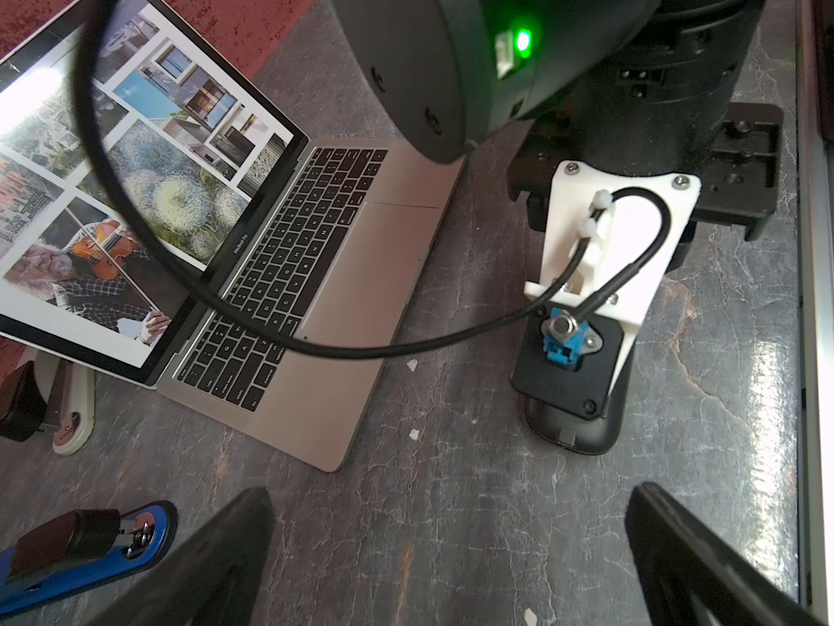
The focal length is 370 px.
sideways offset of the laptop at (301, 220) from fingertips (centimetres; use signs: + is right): -15.7
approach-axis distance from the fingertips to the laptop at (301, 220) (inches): 12.6
